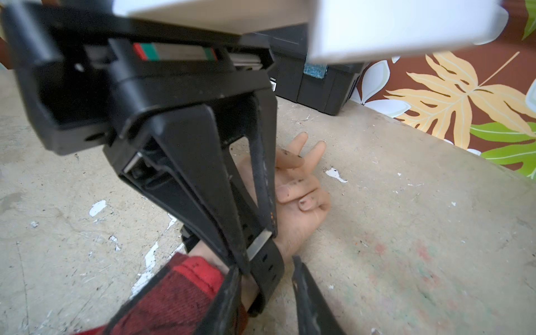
teleop check: sideways distance from claw to the strap at (271, 275)? A rough figure will do.
Answer:
2 mm right.
How far forward must the end effector still travel before its fingertips draw even with the strap at (271, 275)? A rough figure will do.
Answer:
8 mm.
For the hand to aim right at the strap at (271, 275), up or down according to its camera?
Answer:
Down.
